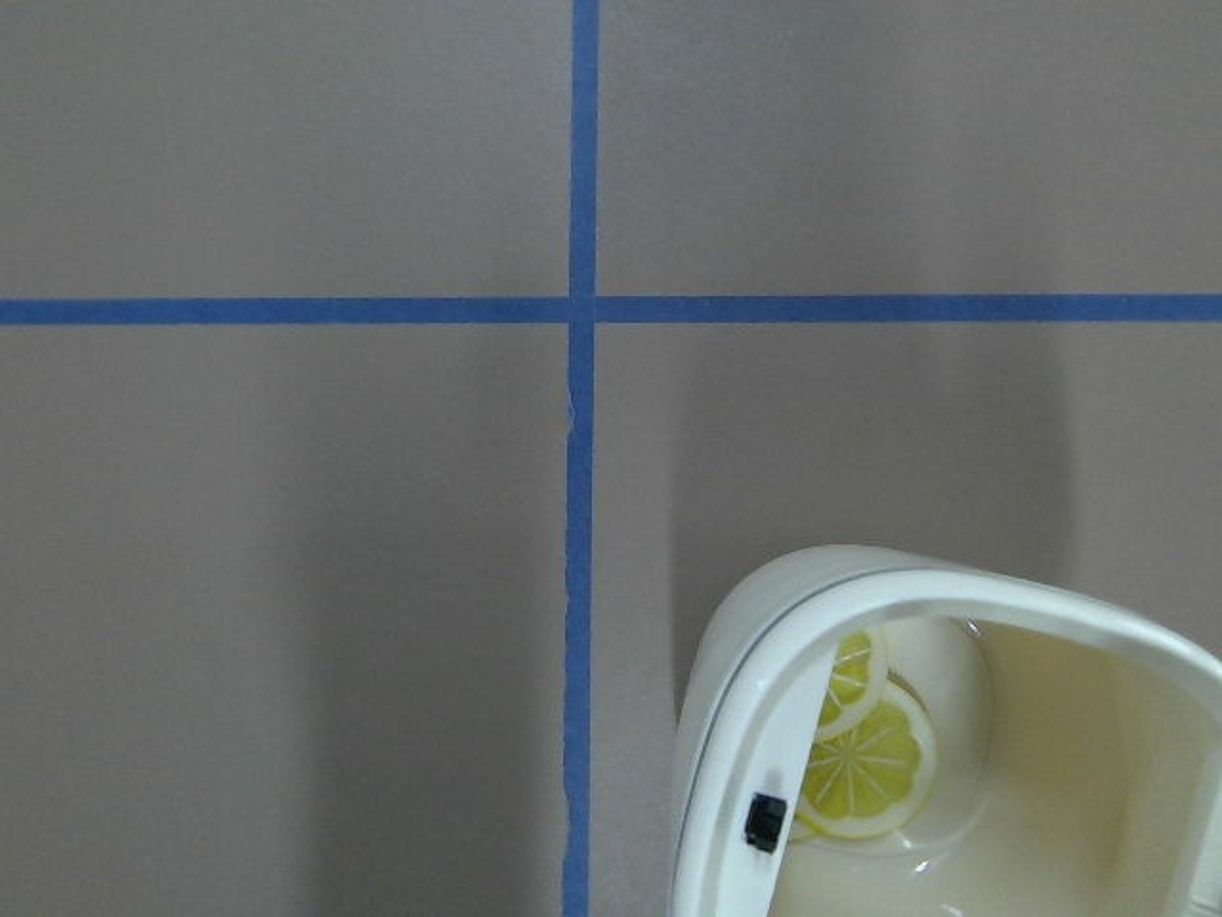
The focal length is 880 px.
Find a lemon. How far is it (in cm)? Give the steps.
Position in the image: (867, 782)
Edges: (797, 837), (928, 721)
Size in pixels = sqrt((928 - 797)**2 + (837 - 721)**2) = 175 px
Actual size ~ 6.3 cm
Depth = focal length * actual size / size in pixels = 880 * 6.3 / 175 = 31.7 cm
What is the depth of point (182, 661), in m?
0.343
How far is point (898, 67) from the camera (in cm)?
33.2
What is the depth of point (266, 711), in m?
0.341
